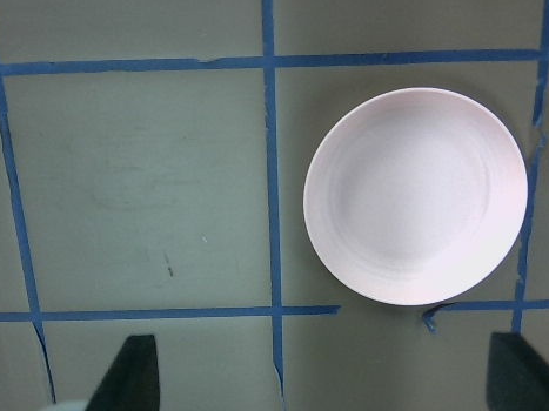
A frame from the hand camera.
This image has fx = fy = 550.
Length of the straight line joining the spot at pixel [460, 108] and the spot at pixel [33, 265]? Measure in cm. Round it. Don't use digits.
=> Forty-two centimetres.
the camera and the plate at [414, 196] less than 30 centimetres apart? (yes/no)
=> No.
